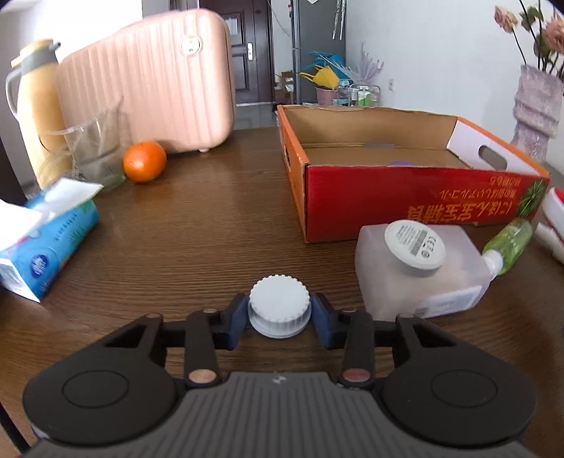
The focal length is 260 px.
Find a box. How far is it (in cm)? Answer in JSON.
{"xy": [416, 201], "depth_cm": 19.7}
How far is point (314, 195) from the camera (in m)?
0.19
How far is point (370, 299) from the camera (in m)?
0.16
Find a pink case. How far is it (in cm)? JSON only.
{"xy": [148, 92], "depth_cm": 31.3}
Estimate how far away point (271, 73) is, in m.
3.88
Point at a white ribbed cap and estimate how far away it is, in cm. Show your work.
Pixel: (279, 305)
Endpoints: (279, 274), (279, 339)
Apparent size = 339 - 274 = 65 px
Real size: about 3.9 cm
Distance = focal length * real size / apparent size = 260 * 3.9 / 65 = 15.6 cm
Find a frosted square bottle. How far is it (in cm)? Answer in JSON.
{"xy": [420, 268], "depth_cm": 12.5}
